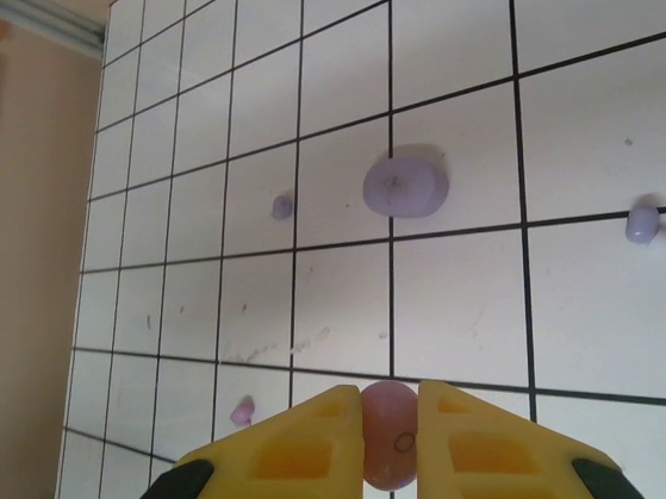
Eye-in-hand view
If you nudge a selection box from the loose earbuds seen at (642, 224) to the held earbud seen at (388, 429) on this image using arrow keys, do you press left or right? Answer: left
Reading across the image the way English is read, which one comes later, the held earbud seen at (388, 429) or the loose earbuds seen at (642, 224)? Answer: the loose earbuds
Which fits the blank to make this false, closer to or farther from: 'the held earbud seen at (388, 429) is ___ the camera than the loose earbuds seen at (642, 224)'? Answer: farther from
